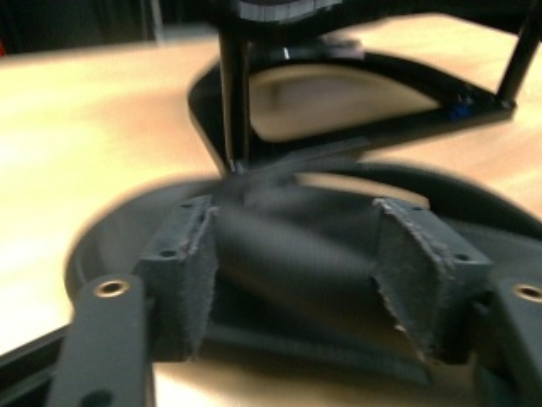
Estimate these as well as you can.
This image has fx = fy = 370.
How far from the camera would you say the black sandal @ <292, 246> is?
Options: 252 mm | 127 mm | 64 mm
127 mm
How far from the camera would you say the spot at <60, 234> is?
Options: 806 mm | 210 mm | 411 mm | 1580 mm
210 mm
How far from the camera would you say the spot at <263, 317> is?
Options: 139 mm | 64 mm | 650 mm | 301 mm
139 mm
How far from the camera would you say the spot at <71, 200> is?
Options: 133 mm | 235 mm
235 mm
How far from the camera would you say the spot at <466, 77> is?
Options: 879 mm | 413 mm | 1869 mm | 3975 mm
413 mm
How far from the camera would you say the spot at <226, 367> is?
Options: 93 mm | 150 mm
150 mm
